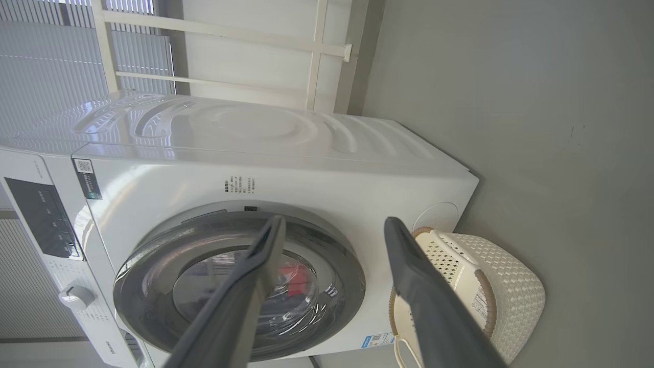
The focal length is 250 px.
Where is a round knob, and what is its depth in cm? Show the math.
Pixel: (74, 296)
Edges: (67, 287), (87, 307)
Size in pixels = sqrt((87 - 67)^2 + (307 - 287)^2) = 28 px
Actual size ≈ 5.3 cm
Distance from the camera = focal length * actual size / size in pixels = 250 * 5.3 / 28 = 47.3 cm
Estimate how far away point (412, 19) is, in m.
0.70
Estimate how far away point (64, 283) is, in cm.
42.6
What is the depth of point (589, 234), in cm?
30.4
